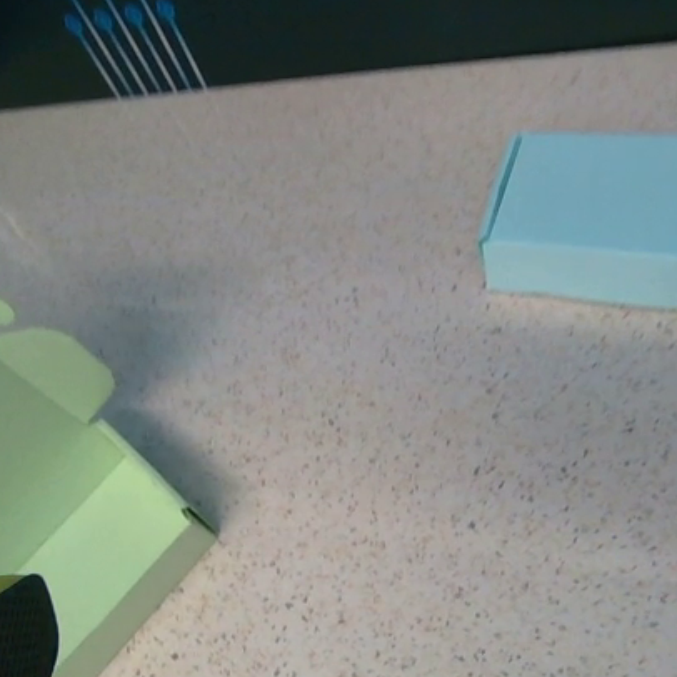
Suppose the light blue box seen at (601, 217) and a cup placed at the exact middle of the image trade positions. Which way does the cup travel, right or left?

right

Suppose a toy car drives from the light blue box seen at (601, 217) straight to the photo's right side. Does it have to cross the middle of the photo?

no

